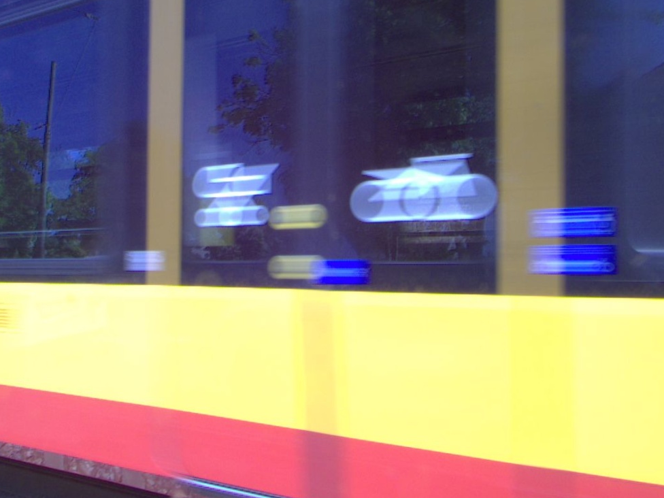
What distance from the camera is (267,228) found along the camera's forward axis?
2.53 metres

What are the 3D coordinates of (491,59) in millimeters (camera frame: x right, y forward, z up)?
(500, 2173, 577)

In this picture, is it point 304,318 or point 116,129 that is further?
point 116,129

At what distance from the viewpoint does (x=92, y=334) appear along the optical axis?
2.94 m

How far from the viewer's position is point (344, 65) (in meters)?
2.47

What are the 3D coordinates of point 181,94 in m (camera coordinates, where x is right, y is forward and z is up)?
(-1.25, 5.49, 1.24)

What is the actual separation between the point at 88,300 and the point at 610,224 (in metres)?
2.14

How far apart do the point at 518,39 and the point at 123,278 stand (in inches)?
72.2

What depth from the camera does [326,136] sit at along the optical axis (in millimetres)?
2354

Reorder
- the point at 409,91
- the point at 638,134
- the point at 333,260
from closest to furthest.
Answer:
the point at 638,134, the point at 333,260, the point at 409,91

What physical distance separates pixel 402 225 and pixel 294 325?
0.53m

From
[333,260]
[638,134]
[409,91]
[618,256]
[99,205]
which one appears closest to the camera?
[638,134]

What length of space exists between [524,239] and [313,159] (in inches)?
31.8

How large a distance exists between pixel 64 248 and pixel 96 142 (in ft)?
1.63

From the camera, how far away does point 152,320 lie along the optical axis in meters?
2.76

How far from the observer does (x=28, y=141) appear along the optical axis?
335 centimetres

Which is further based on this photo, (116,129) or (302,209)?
(116,129)

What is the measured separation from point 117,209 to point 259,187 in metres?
0.71

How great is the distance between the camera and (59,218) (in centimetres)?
313

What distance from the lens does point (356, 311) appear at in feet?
7.70

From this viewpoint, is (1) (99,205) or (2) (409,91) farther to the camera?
(2) (409,91)

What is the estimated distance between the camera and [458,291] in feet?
7.17

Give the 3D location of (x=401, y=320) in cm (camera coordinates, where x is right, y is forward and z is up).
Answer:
(23, 226, -23)
